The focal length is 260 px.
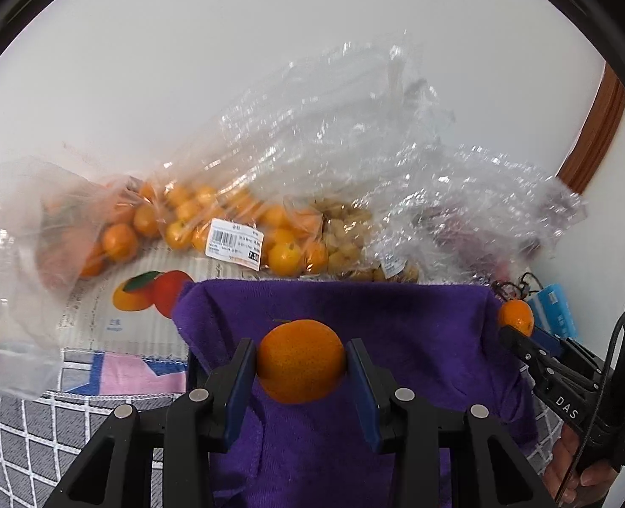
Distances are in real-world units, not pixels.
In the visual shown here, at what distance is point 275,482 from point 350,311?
0.155 meters

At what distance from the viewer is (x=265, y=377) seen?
3.92 inches

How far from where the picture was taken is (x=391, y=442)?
5.7 centimetres

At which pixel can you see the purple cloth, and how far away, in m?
(390, 324), 0.234 m

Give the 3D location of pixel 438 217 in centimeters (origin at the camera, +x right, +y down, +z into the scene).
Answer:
(12.2, -3.7, 23.1)

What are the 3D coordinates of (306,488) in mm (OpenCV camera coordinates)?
(-2, 164, 128)

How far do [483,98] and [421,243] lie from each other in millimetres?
240

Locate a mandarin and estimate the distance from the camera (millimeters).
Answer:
(301,360), 98 millimeters

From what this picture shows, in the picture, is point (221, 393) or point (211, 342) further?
point (211, 342)

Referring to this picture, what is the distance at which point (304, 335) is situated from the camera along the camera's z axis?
0.350 ft

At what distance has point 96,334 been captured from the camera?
16.0cm

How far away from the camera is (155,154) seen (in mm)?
241

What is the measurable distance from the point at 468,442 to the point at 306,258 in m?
0.208

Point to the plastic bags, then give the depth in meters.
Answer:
(326, 188), 0.244 meters

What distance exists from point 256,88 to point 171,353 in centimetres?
21.8

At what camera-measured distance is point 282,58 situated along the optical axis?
200 mm

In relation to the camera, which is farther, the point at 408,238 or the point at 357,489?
the point at 408,238

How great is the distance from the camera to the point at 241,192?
0.225 meters

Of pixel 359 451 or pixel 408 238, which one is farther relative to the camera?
pixel 408 238

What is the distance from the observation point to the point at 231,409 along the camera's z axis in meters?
0.065
